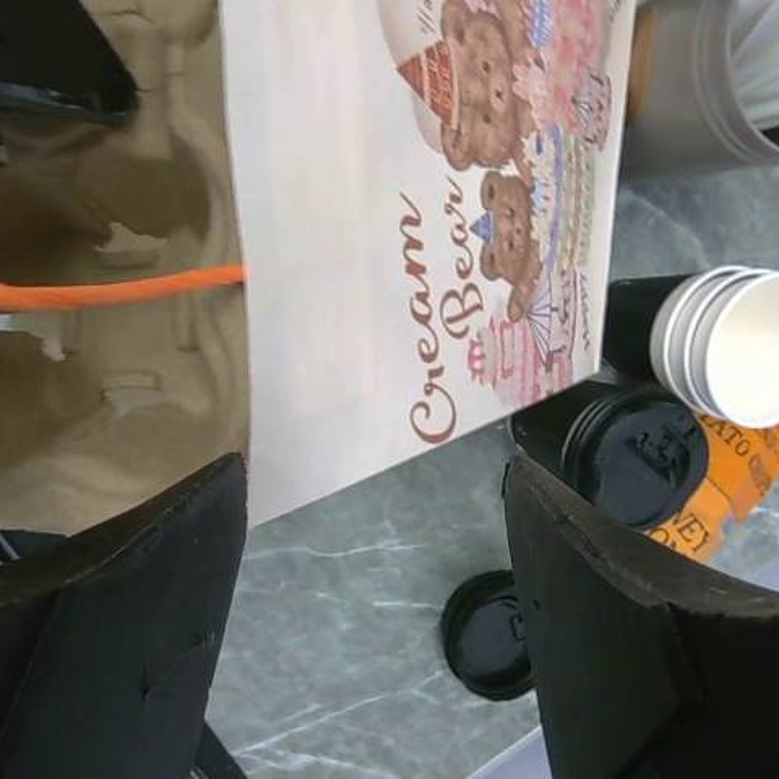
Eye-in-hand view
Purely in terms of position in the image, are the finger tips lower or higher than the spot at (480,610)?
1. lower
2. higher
2. higher
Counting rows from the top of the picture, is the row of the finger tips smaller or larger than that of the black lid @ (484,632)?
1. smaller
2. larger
1. smaller
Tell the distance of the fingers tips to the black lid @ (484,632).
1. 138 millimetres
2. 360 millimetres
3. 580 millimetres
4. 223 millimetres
2. 360 millimetres
